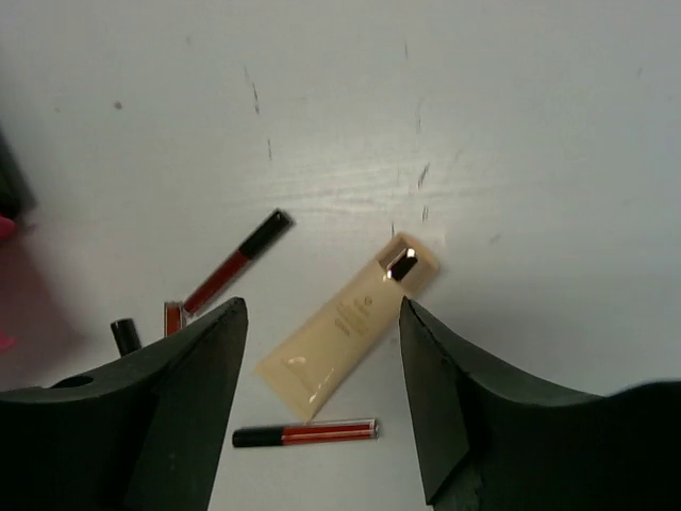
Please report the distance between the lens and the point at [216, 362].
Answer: 4.5 inches from the camera.
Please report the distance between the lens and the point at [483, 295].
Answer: 10.4 inches from the camera.
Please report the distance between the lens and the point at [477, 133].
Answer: 10.2 inches from the camera.
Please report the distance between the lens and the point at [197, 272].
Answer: 12.1 inches from the camera.
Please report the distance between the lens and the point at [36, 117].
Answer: 13.0 inches from the camera.
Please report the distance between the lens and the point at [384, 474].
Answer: 11.2 inches from the camera.
